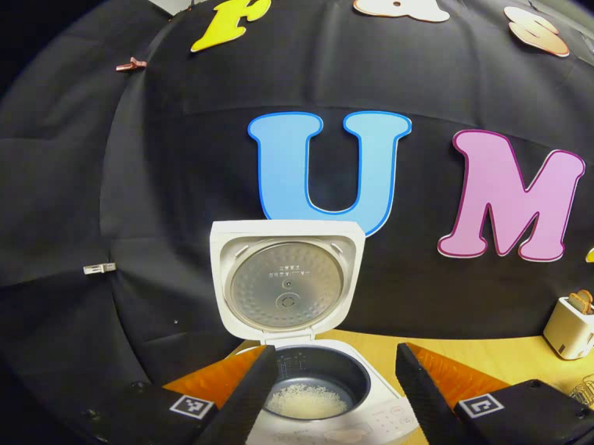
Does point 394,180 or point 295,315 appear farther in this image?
point 394,180

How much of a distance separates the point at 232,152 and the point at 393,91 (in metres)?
0.378

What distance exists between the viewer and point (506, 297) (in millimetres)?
446

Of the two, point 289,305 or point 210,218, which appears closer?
point 289,305

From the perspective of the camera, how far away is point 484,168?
38.2 cm

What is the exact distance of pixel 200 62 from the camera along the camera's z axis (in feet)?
1.683

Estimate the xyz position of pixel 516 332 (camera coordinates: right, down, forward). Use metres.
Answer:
(0.642, 0.375, 0.461)

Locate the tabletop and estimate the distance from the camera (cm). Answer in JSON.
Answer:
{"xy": [509, 355], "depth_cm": 42.0}

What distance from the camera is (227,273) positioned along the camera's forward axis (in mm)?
360

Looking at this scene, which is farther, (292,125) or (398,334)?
(398,334)

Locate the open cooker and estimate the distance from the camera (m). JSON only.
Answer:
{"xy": [321, 410], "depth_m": 0.324}

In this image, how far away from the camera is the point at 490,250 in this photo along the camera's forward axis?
42.7cm

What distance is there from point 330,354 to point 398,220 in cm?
32.8

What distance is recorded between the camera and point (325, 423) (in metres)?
0.208

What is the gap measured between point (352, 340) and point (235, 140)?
2.202ft

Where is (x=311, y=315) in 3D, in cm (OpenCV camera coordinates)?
(2.2, 19.4, 43.0)

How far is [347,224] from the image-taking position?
40.3cm

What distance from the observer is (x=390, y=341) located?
1.987 feet

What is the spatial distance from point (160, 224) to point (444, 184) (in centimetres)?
75.1
